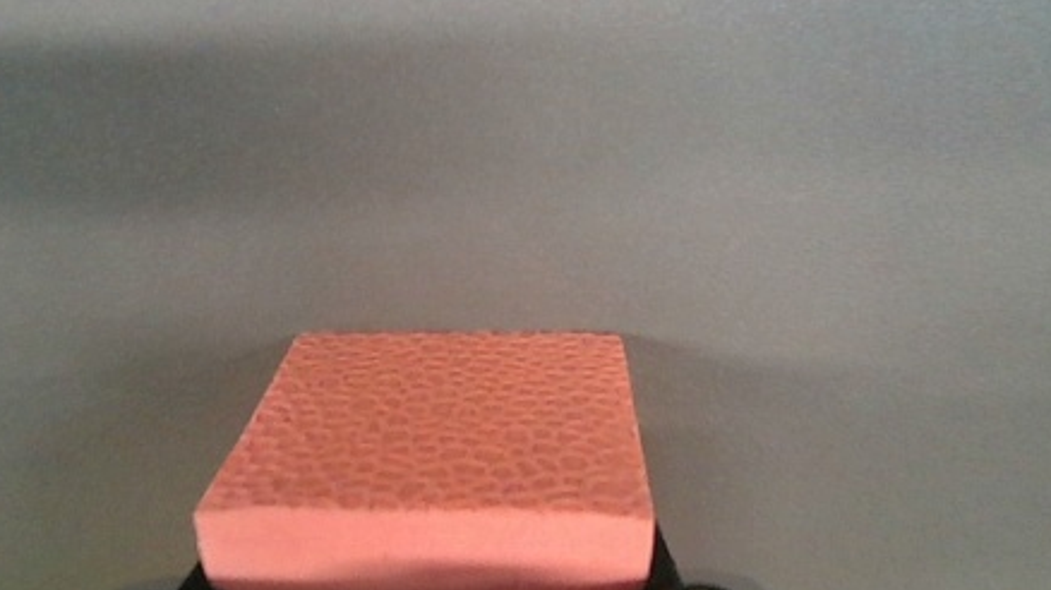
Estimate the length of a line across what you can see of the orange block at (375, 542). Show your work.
Physical span ≈ 5.9 cm
Opposite edges: (197, 542), (651, 542)
Span in the image = 651 - 197 = 454 px
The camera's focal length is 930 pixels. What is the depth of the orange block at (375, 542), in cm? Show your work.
Distance from the camera = focal length * physical span / span in the image = 930 * 5.9 / 454 = 12.1 cm
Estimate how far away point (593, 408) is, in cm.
14.5
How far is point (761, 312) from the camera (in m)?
0.169
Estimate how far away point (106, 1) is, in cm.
15.6
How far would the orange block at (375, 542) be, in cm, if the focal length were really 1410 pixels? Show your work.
Distance from the camera = focal length * physical span / span in the image = 1410 * 5.9 / 454 = 18.3 cm
